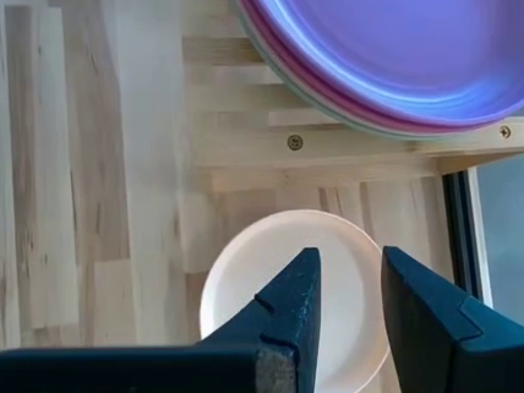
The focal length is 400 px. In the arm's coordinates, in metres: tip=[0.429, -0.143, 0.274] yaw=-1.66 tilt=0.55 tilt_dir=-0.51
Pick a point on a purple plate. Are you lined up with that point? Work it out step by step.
Purple plate: at (440, 47)
Going straight down, the gripper lands at: (256, 254)
Offset right in the image ≈ 0.073 m
Offset up in the image ≈ 0.109 m
Image right, in the arm's axes = (cos(yaw), sin(yaw)) = (cos(-1.66), sin(-1.66)) = (-0.089, -0.996)
Image up, in the arm's axes = (-sin(yaw), cos(yaw)) = (0.996, -0.089)
Move = offset right × image right + offset up × image up = 0.073 × (-0.089, -0.996) + 0.109 × (0.996, -0.089) = (0.102, -0.082) m
Target = tip + move = (0.429, -0.143) + (0.102, -0.082) = (0.531, -0.225) m
Length of the move = √(0.102² + (-0.082)²) = 0.131 m
Lined up (within 0.02 m)? 0.131 ≥ 0.02, so no
